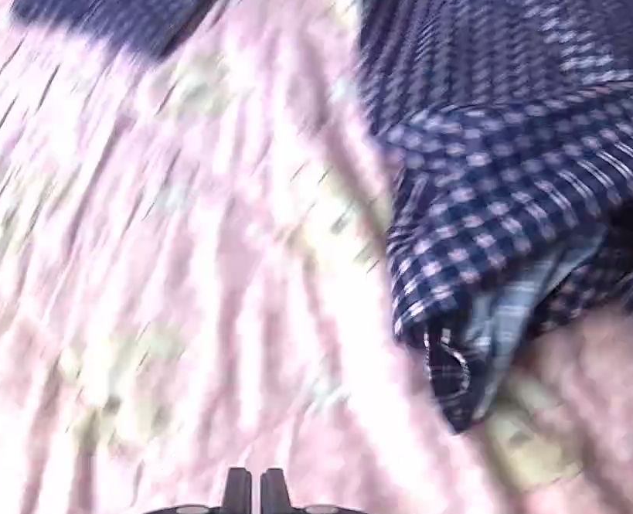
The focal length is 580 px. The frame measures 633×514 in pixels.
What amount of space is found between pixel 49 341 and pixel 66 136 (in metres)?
0.124

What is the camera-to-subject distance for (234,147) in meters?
0.291

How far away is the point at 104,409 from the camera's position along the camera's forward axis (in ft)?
0.714

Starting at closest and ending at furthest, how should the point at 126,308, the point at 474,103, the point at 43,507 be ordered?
the point at 43,507 → the point at 126,308 → the point at 474,103

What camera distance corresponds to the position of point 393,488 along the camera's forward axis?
20.8 cm

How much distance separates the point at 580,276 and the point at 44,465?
0.250 meters

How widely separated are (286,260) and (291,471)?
93 mm

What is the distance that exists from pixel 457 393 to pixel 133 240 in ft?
0.525

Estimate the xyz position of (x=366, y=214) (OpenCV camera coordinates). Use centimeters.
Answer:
(2.4, -2.0, 27.1)

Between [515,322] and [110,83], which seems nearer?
[515,322]

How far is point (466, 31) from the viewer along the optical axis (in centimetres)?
33.7

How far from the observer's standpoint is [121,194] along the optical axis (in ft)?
0.901

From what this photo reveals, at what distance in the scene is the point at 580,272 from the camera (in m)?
0.250

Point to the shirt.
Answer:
(544,167)

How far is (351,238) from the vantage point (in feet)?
0.865

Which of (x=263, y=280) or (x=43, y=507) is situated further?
(x=263, y=280)

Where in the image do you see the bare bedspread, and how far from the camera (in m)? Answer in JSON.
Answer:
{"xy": [94, 259], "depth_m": 0.255}

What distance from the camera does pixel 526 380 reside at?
9.28 inches

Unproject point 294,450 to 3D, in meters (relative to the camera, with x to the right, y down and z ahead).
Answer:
(-0.008, 0.074, 0.213)
